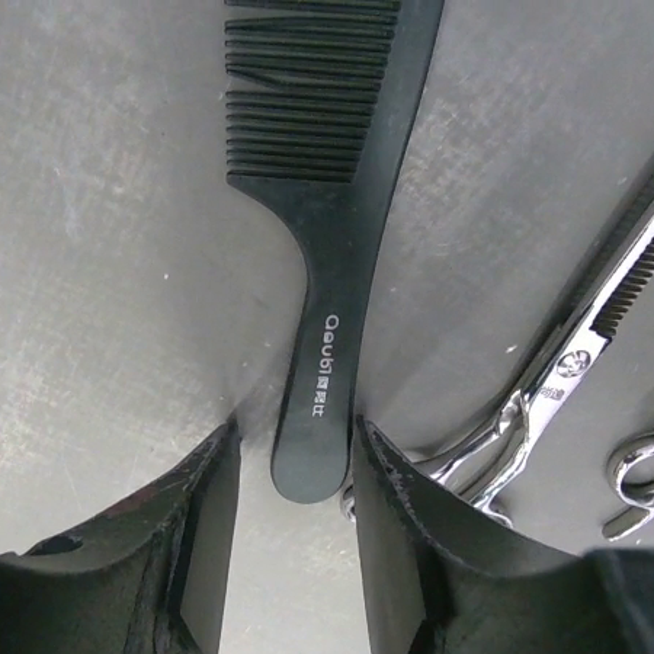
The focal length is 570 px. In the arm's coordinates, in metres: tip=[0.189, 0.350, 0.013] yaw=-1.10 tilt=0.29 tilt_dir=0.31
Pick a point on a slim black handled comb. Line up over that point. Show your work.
Slim black handled comb: at (336, 69)
Going straight down, the gripper lands at: (295, 430)
Gap right in the picture ≈ 0.007 m
Gap up in the picture ≈ 0.086 m
Picture right, in the arm's axes = (cos(yaw), sin(yaw)) = (cos(-1.10), sin(-1.10)) = (0.454, -0.891)
Picture up, in the arm's axes = (-sin(yaw), cos(yaw)) = (0.891, 0.454)
Move = gap right × picture right + gap up × picture up = 0.007 × (0.454, -0.891) + 0.086 × (0.891, 0.454) = (0.080, 0.033) m
New position = tip + move = (0.189, 0.350) + (0.080, 0.033) = (0.269, 0.383) m
Distance to move = √(0.080² + 0.033²) = 0.087 m
Lined up before moving (within 0.02 m)? 0.087 ≥ 0.02, so no
